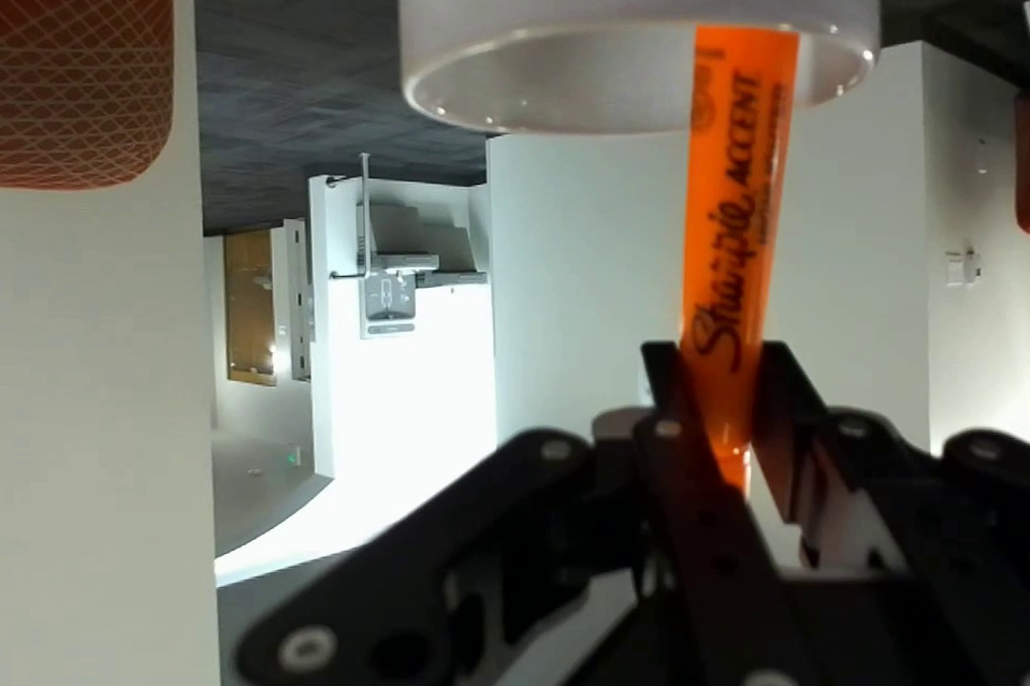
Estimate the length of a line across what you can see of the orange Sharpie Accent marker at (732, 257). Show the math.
True size ~ 1.6 cm
Opposite edges: (684, 252), (772, 261)
Apparent size = sqrt((772 - 684)**2 + (261 - 252)**2) = 88 px
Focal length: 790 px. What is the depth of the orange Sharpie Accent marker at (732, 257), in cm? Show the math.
Distance = focal length * true size / apparent size = 790 * 1.6 / 88 = 14.4 cm
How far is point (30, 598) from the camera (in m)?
0.815
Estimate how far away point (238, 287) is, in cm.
687.3
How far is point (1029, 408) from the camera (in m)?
3.643
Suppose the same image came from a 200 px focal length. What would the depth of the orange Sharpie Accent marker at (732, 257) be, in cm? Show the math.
Distance = focal length * true size / apparent size = 200 * 1.6 / 88 = 3.6 cm
